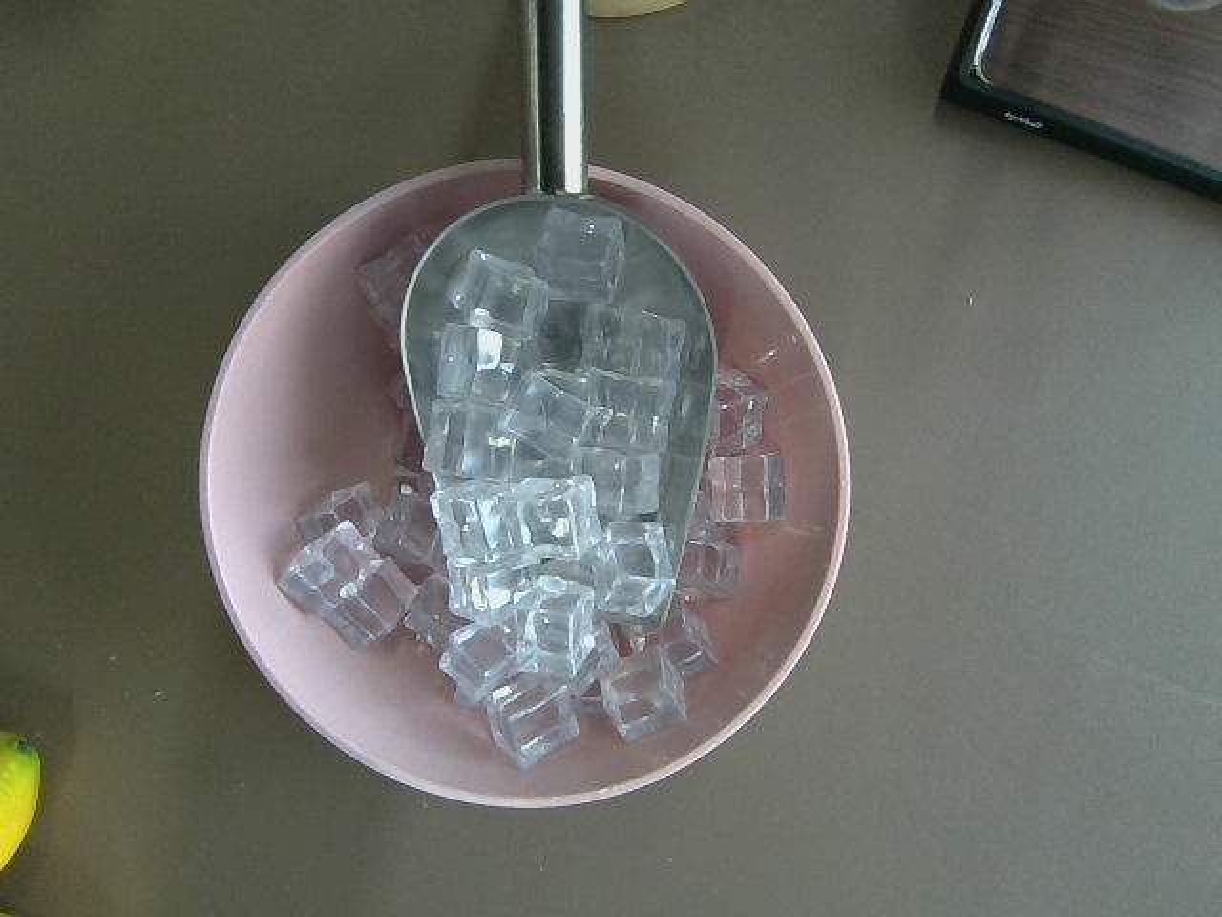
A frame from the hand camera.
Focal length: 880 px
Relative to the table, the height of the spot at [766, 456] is 5.4cm.
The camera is 36.9cm above the table.
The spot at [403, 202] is 9.3cm above the table.
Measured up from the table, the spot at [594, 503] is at 9.0cm.
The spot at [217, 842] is 0.0cm above the table.
